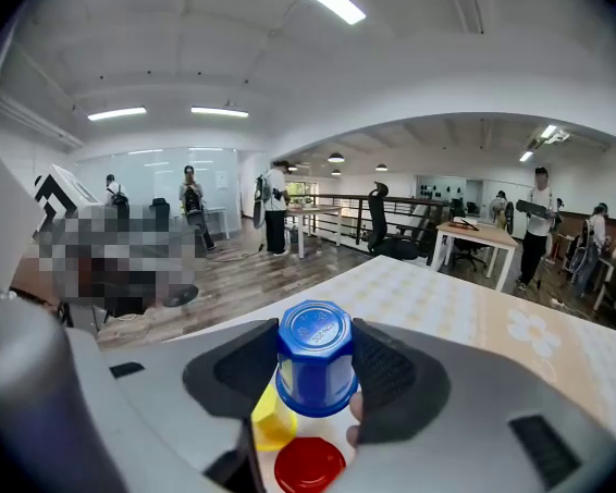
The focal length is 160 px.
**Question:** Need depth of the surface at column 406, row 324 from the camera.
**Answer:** That's 29.2 cm.

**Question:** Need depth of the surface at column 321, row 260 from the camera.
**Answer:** That's 247.1 cm.

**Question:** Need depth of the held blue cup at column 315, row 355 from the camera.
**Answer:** That's 8.1 cm.

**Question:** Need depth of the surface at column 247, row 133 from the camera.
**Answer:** That's 393.5 cm.

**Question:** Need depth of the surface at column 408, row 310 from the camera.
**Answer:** That's 33.3 cm.

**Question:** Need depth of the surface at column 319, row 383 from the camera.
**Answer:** That's 8.4 cm.

